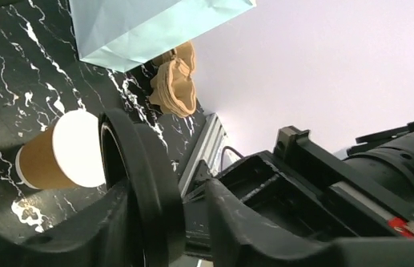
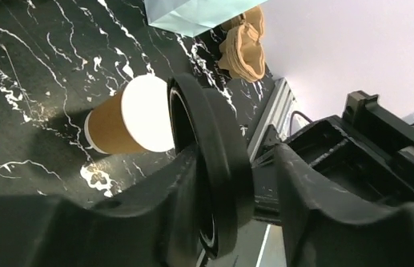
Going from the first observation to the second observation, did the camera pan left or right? left
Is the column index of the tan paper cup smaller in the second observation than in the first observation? no
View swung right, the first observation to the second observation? no
